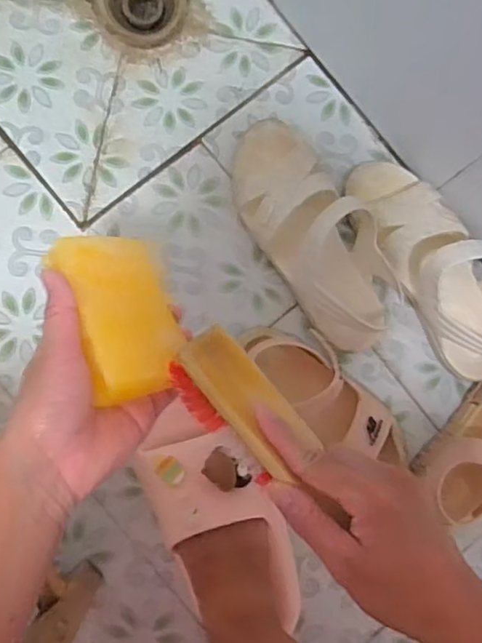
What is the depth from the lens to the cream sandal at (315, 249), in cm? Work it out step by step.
Edge pixels: (246, 130), (384, 331)
True size parallel to the image plane ~ 23.5 cm
Size in pixels = sqrt((384 - 246)**2 + (331 - 130)**2) = 244 px
Focal length ~ 580 px
Depth = focal length * true size / size in pixels = 580 * 23.5 / 244 = 55.9 cm
